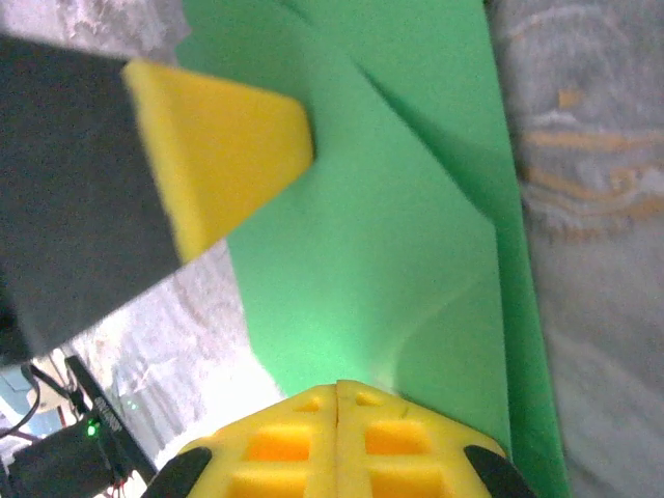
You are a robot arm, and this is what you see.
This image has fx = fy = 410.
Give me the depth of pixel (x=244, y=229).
Pixel (x=244, y=229) sits 0.125 m from the camera.
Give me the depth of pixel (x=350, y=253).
Pixel (x=350, y=253) sits 0.093 m from the camera.
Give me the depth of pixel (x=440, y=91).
Pixel (x=440, y=91) sits 0.069 m from the camera.
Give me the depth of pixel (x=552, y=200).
Pixel (x=552, y=200) sits 0.063 m from the camera.
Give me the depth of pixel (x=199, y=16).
Pixel (x=199, y=16) sits 0.114 m from the camera.
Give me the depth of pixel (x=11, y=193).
Pixel (x=11, y=193) sits 0.065 m from the camera.
